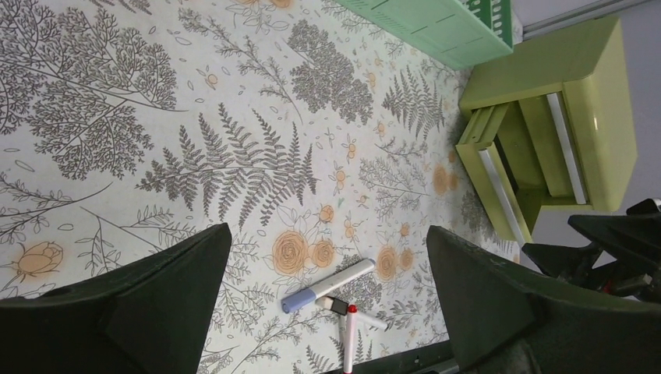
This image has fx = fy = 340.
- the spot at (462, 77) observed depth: 22.4in
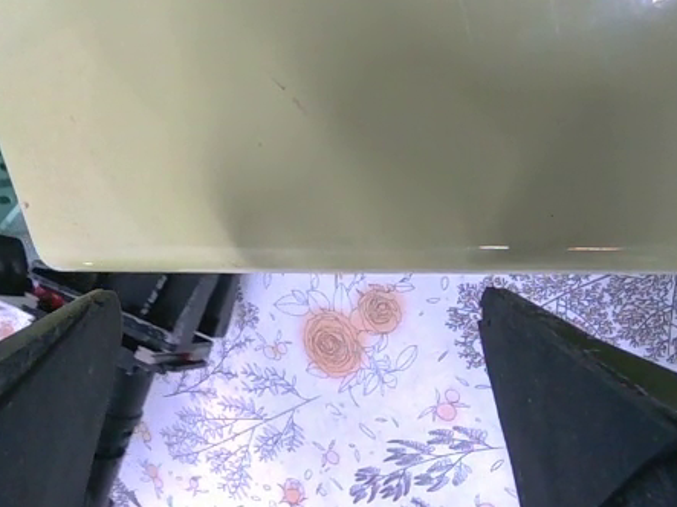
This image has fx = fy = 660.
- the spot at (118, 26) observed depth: 7.2in
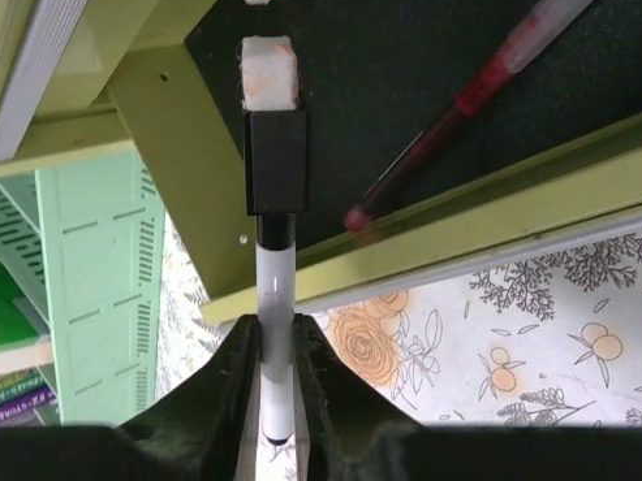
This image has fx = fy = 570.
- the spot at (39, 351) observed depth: 15.7in
